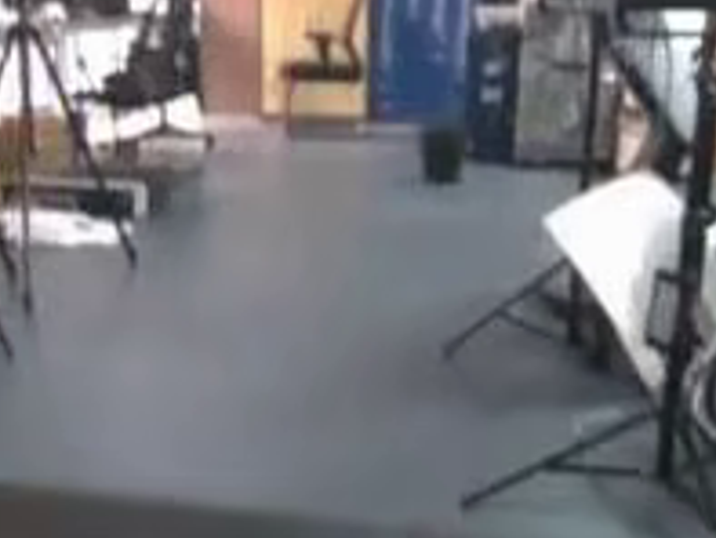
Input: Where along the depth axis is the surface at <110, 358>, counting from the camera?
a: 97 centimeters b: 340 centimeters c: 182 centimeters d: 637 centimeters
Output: b: 340 centimeters
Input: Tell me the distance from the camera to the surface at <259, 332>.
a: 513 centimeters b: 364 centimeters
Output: b: 364 centimeters
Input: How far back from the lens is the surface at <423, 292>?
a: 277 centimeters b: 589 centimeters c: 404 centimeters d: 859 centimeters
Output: c: 404 centimeters
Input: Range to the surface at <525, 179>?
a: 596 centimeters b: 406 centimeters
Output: a: 596 centimeters
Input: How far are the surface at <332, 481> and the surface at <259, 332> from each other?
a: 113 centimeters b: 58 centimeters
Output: a: 113 centimeters
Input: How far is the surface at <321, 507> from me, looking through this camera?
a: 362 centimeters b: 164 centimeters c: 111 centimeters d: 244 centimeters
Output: d: 244 centimeters
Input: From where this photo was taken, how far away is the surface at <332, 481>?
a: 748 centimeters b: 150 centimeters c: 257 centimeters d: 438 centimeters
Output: c: 257 centimeters
